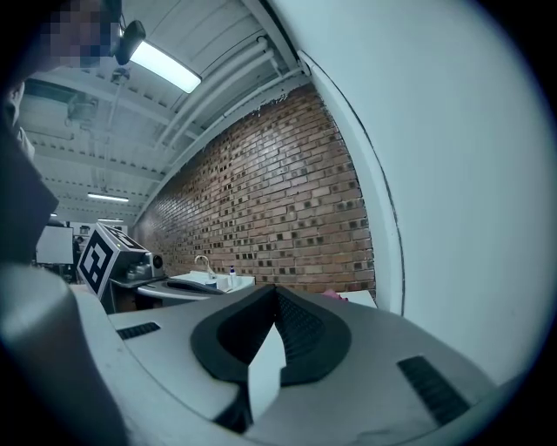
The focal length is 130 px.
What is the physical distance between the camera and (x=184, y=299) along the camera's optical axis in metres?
0.10

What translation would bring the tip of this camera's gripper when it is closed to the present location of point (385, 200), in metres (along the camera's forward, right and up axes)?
(0.227, 0.337, 0.117)

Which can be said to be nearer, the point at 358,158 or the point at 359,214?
the point at 358,158

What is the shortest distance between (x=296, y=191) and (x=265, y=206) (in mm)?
278

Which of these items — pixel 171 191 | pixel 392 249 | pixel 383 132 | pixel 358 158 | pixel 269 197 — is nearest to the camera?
pixel 383 132

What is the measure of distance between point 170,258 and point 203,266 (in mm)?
1098

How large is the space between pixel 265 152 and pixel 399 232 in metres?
1.13

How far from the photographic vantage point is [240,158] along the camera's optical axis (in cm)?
124.1

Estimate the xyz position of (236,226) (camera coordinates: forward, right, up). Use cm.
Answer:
(117.0, -37.9, -3.9)

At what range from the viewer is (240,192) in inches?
46.66

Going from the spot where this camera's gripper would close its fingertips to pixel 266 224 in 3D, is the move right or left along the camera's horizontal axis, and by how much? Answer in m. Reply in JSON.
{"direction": "left", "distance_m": 0.079}

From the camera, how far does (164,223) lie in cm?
212.4

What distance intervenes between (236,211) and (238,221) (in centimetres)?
10.3

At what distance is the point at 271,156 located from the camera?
106.3 cm

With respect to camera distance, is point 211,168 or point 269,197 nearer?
point 269,197

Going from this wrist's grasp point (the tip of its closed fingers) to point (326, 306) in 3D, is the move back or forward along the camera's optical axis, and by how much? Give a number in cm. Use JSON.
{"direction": "back", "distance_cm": 3.2}

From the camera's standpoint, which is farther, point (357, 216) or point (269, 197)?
point (269, 197)

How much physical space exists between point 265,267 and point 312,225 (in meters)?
0.48

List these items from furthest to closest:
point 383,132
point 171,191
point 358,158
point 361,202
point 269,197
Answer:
point 171,191
point 269,197
point 361,202
point 358,158
point 383,132

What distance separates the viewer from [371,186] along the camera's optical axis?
20.10 inches

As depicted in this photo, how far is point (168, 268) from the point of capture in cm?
188.6

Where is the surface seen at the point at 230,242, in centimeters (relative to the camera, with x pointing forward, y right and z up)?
(118.8, -44.7, -19.6)

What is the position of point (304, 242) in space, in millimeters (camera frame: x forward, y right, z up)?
(870, 177, -141)

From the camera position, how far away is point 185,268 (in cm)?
156.2

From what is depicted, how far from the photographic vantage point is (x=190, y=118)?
1.32 m

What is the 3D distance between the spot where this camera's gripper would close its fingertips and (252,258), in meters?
0.99

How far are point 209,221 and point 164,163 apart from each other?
244.0 centimetres
